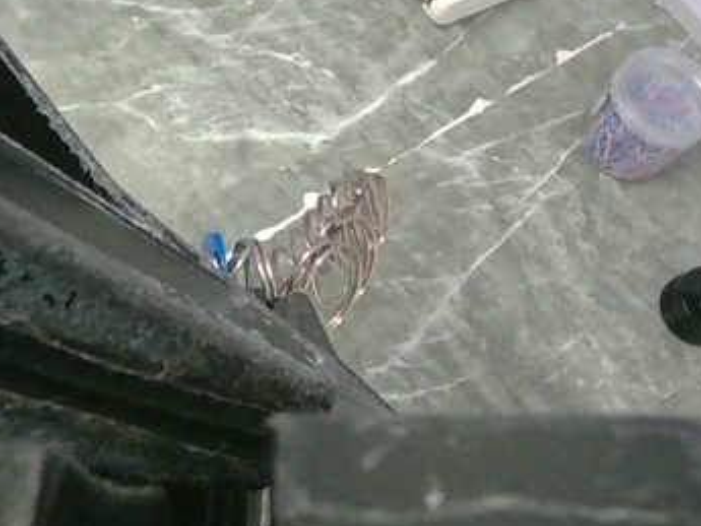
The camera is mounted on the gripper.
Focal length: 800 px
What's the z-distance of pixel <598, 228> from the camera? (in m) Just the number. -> 0.468
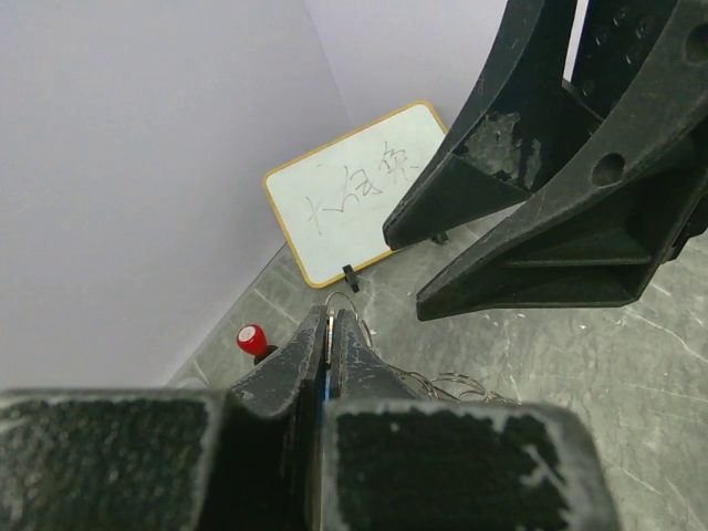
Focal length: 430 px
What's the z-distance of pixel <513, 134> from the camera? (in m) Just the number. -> 0.171
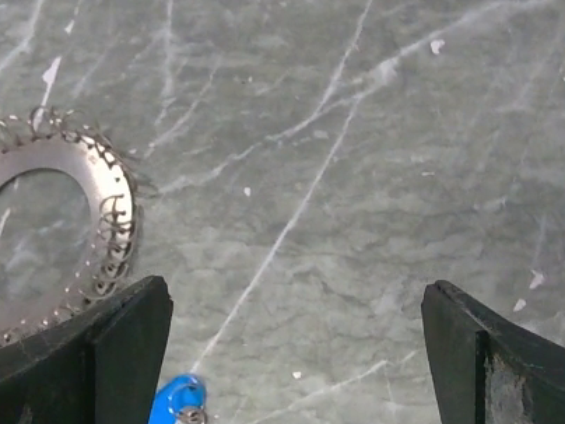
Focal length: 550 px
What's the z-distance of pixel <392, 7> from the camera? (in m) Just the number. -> 0.339
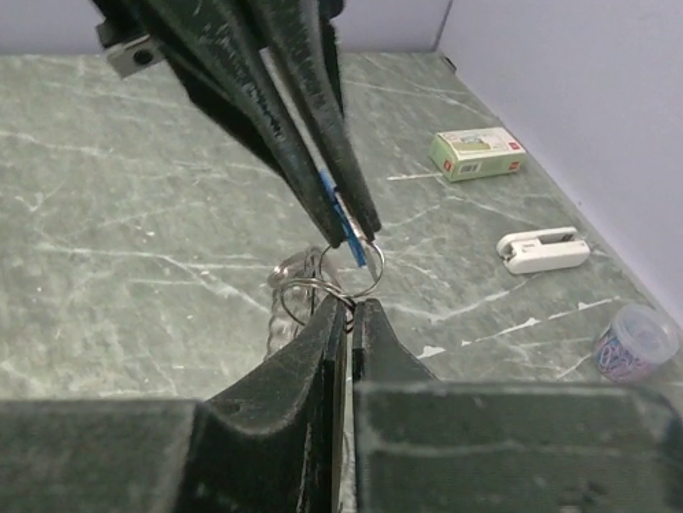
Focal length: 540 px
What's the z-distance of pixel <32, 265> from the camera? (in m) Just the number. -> 0.467
